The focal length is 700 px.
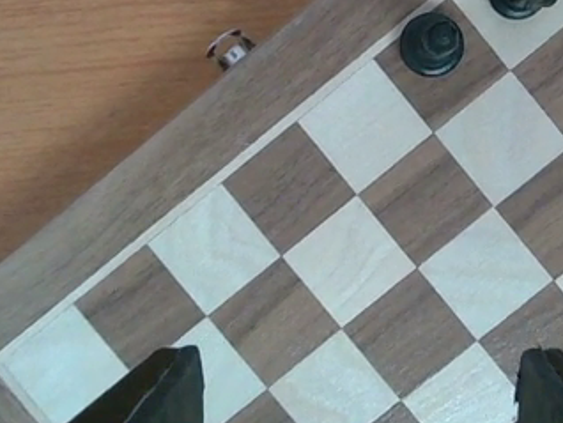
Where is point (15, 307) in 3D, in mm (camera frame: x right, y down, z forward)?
(-84, 30, 234)

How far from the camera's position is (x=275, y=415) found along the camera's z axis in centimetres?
22.8

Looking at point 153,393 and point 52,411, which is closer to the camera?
point 153,393

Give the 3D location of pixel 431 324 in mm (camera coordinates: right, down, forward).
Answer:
(47, 35, 218)

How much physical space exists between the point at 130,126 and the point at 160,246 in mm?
48

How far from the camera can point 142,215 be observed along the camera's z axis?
0.737ft

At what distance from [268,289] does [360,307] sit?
2.9cm

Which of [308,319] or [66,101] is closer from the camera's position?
[308,319]

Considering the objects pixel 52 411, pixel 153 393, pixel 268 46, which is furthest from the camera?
pixel 52 411

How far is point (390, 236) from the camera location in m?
0.216

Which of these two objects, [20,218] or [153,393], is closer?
[153,393]

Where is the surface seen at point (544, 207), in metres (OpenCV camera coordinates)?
(0.082, -0.001, 0.209)

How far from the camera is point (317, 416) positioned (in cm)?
22.6

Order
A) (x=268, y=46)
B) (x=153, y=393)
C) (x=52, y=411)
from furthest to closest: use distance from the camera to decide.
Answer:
(x=52, y=411), (x=268, y=46), (x=153, y=393)

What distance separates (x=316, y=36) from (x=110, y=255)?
0.310ft

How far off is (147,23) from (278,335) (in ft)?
0.377

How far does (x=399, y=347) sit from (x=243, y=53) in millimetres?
107

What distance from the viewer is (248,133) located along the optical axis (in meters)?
0.217

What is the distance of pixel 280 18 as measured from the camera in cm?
23.6

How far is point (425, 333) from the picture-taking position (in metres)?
0.219

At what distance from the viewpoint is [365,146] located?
0.701 ft

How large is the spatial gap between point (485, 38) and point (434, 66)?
21mm

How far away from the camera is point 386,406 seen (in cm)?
22.3
